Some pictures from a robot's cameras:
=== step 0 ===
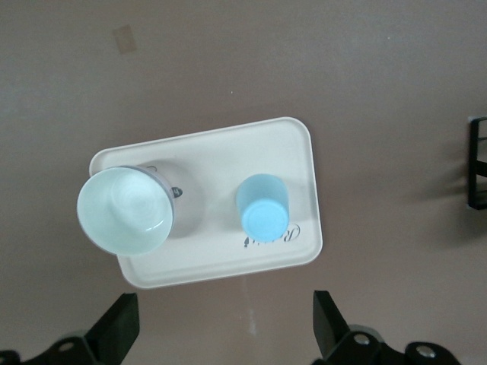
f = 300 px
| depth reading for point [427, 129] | 400 mm. |
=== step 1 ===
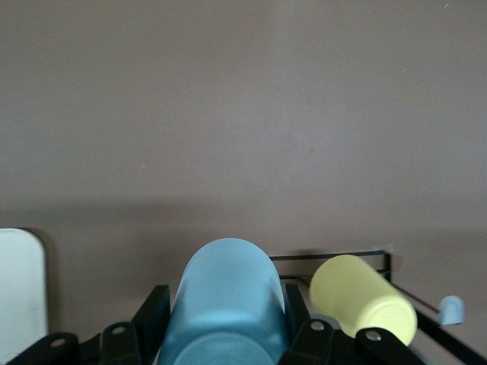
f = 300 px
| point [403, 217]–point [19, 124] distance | 520 mm. |
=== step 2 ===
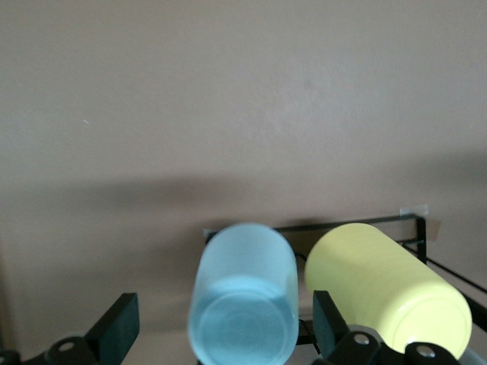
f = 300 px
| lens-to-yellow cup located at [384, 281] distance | 162 mm. |
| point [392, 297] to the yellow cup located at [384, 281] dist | 11 mm. |
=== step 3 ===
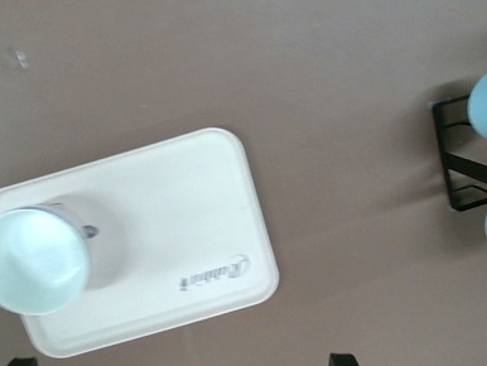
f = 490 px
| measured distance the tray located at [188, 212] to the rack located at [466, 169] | 306 mm. |
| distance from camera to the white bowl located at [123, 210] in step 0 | 411 mm. |
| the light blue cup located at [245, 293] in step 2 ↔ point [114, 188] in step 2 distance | 203 mm. |
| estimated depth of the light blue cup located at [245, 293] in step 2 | 154 mm. |
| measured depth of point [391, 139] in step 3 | 570 mm. |
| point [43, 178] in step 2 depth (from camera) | 292 mm. |
